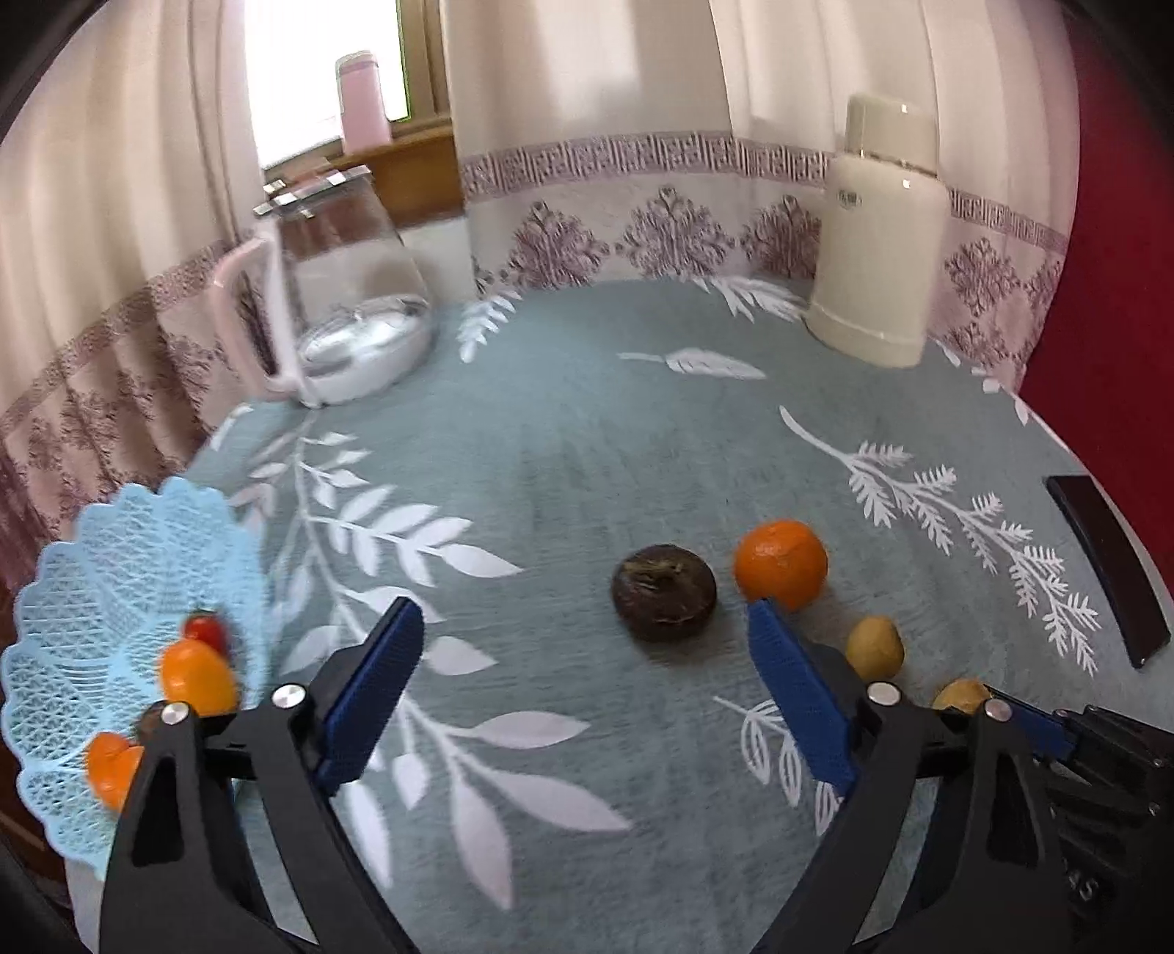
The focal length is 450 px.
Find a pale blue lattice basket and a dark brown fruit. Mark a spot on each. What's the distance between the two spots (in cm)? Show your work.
Pale blue lattice basket: at (205, 561), depth ≈ 18.0 cm
Dark brown fruit: at (662, 588), depth ≈ 16.7 cm
Gap in the image plane ≈ 23.6 cm
Depth gap = 18.0 - 16.7 = 1.3 cm
Straight-line distance = √(gap in the image plane² + depth gap²) = √(23.6² + 1.3²) = 23.6 cm
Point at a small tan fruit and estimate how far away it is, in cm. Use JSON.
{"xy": [874, 650], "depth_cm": 13.5}
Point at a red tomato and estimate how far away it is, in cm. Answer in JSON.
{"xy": [205, 627], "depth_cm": 15.2}
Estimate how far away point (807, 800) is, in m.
0.114
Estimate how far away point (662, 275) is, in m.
0.531
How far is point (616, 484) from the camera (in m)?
0.241
